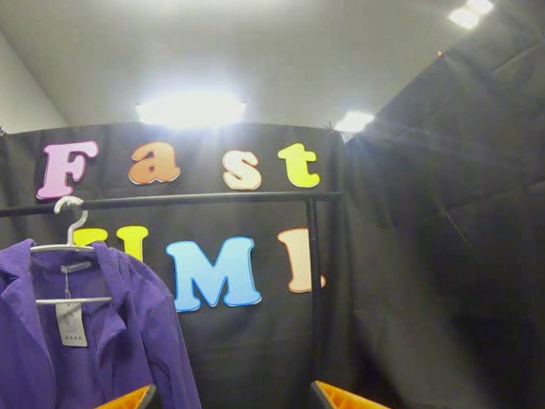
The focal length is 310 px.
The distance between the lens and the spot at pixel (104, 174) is 1.239 meters.
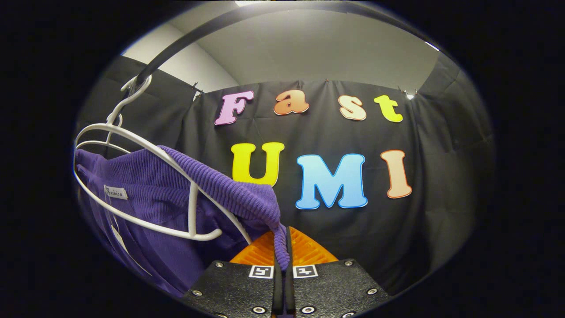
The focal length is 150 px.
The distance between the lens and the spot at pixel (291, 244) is 0.105 meters.
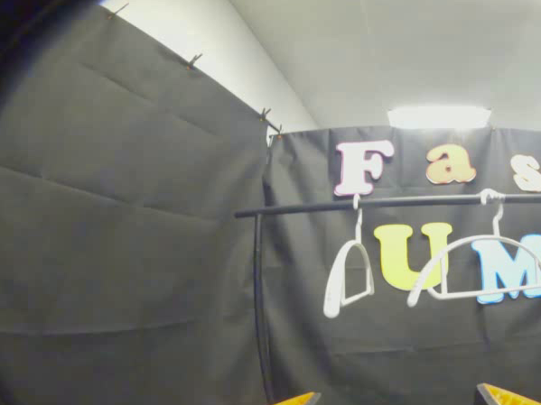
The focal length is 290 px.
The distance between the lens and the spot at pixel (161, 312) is 0.853 meters.
